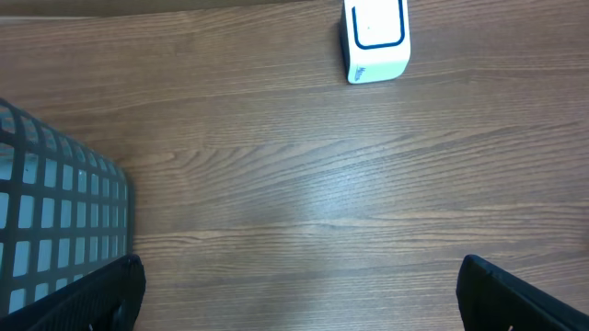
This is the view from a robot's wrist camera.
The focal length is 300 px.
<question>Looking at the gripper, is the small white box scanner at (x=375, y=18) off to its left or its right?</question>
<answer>right</answer>
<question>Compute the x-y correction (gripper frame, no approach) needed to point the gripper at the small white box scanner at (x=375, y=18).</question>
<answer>right 111mm; up 75mm</answer>
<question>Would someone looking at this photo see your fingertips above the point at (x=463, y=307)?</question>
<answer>yes</answer>
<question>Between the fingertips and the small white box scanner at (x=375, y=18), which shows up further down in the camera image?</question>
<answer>the fingertips</answer>
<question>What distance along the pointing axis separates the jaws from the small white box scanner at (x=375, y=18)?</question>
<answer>405mm</answer>
